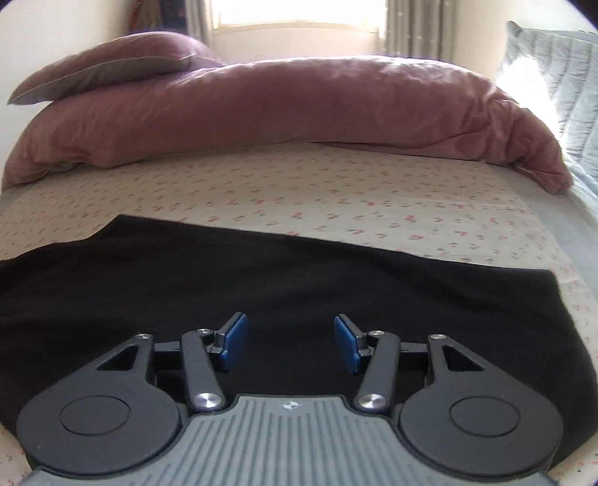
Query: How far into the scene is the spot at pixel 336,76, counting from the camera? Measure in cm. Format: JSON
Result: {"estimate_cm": 44.5}
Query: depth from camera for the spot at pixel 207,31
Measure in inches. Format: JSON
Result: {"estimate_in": 62.3}
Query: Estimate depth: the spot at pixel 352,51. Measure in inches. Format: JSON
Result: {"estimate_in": 69.2}
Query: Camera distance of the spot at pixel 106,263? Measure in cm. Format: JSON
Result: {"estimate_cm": 24.4}
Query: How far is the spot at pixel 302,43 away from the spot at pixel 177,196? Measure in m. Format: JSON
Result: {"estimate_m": 2.133}
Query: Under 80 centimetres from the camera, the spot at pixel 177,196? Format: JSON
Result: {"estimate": true}
